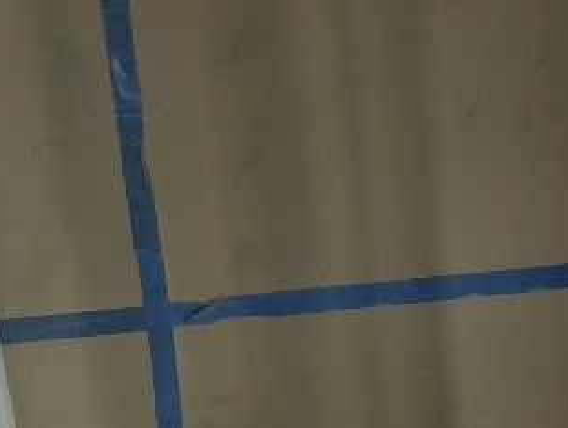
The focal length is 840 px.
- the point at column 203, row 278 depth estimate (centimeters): 32.2
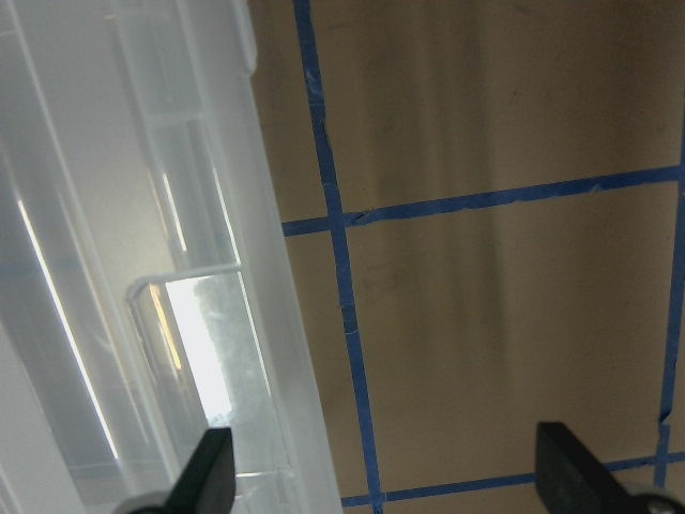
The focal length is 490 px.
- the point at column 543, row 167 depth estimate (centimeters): 32.7
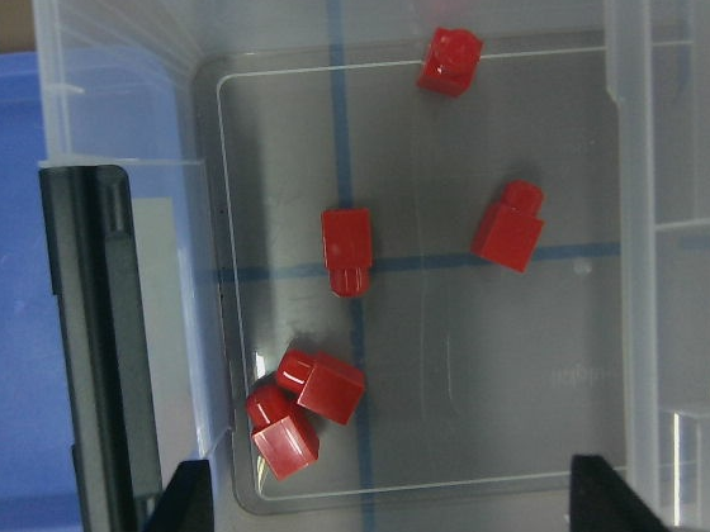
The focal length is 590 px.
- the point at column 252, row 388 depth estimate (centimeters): 42.7
